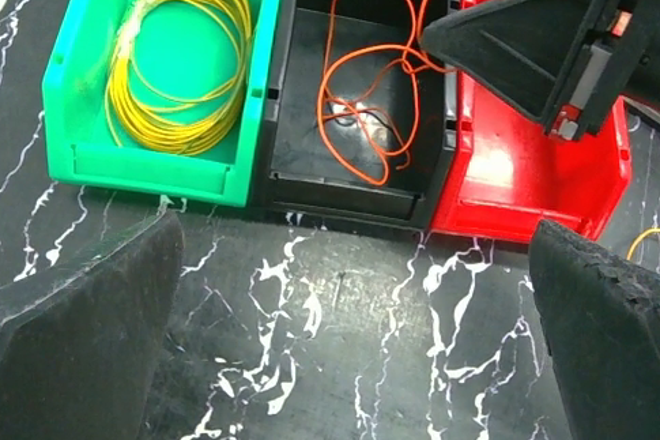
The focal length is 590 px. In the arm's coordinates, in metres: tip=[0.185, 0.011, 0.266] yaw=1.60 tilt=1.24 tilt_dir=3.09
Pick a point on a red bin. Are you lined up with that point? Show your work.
Red bin: pixel (525, 177)
Where the gripper would land, going straight down: (272, 316)
Error right in the picture ≈ 0.189 m
Error up in the picture ≈ 0.108 m
Picture right, in the arm's axes = (cos(yaw), sin(yaw)) = (cos(1.60), sin(1.60)) = (-0.029, 1.000)
Picture up, in the arm's axes = (-sin(yaw), cos(yaw)) = (-1.000, -0.029)
Move = error right × picture right + error up × picture up = 0.189 × (-0.029, 1.000) + 0.108 × (-1.000, -0.029) = (-0.113, 0.186) m
Target = tip + move = (0.185, 0.011) + (-0.113, 0.186) = (0.072, 0.197) m
Distance to move = √((-0.113)² + 0.186²) = 0.218 m
Lined up (within 0.02 m)? 0.218 ≥ 0.02, so no
